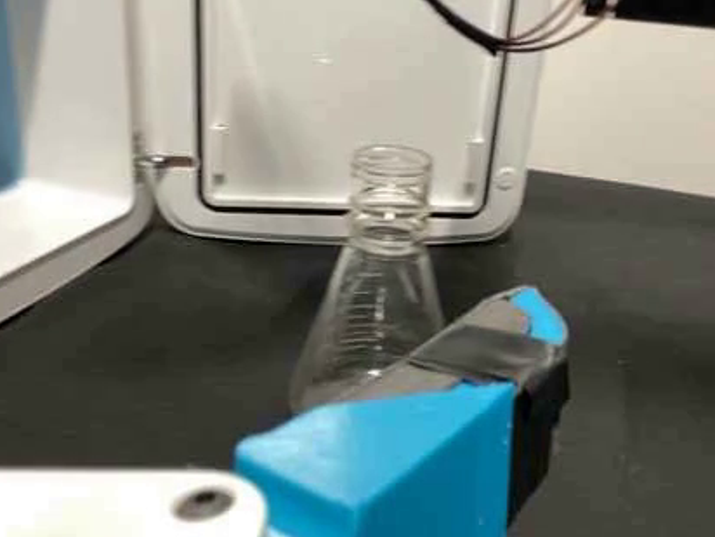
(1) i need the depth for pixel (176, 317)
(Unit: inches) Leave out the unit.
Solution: 18.1
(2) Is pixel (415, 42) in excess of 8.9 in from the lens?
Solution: yes
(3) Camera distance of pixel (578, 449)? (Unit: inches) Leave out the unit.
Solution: 14.4
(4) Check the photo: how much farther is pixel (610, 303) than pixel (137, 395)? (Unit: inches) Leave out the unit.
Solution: 4.6
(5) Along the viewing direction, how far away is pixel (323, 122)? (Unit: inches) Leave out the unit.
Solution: 21.2
